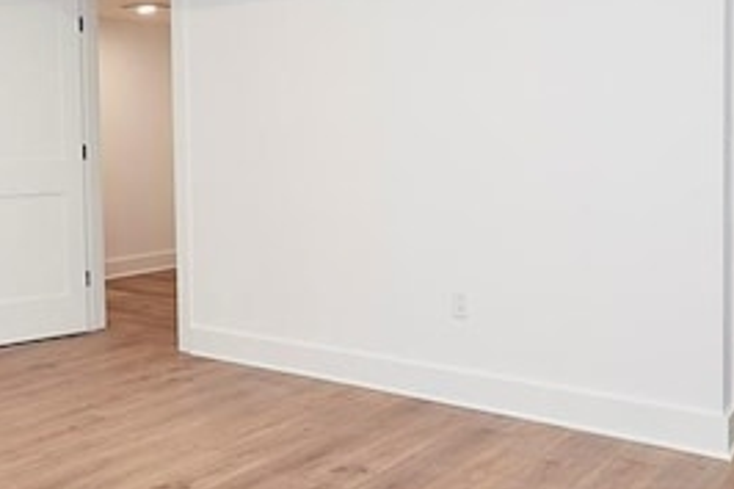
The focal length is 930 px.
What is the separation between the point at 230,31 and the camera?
14.9ft

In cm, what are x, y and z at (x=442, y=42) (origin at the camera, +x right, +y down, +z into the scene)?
(30, -84, 387)

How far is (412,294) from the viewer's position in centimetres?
408

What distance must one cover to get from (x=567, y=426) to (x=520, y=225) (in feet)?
2.59

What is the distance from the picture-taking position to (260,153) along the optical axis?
4.52 metres

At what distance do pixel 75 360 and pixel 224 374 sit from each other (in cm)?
84

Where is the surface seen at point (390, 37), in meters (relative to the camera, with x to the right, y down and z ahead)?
(0.09, -0.90, 4.02)

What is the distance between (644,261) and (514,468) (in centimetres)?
91

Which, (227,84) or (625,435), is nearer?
(625,435)

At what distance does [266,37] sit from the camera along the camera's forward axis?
4.41 metres

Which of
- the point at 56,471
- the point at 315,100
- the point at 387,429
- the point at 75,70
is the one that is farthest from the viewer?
the point at 75,70

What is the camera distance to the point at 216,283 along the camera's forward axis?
4748 millimetres

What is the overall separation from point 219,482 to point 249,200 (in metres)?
1.88

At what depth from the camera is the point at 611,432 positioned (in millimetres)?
3571

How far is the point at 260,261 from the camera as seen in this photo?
4574 mm

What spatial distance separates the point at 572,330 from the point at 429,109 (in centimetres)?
107

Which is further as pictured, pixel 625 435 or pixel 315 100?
pixel 315 100

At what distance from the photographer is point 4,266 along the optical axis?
492 cm

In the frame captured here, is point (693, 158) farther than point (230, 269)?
No

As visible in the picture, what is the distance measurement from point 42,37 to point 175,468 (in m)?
2.96

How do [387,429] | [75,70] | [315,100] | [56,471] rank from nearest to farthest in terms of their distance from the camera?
[56,471], [387,429], [315,100], [75,70]

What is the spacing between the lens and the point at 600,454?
336 cm

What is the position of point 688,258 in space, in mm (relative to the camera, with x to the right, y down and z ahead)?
(1111, 44, 3418)
